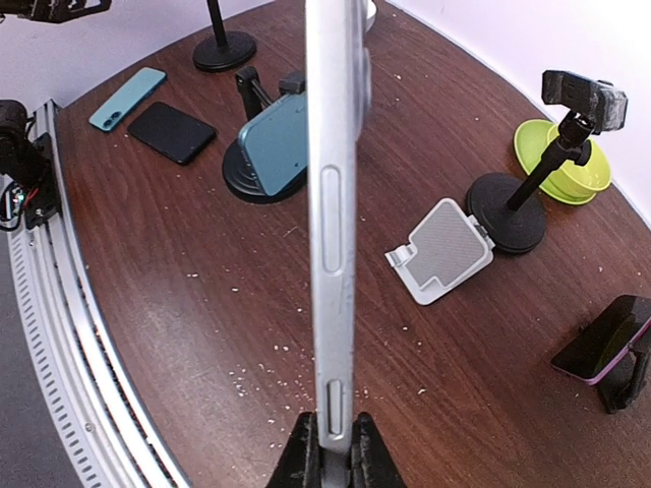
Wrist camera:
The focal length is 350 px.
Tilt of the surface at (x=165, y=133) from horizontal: 0 deg
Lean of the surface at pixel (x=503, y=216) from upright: 85 deg
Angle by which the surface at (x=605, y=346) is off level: 67 deg
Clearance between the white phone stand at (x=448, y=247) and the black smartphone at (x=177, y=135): 274 mm
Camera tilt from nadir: 24 deg
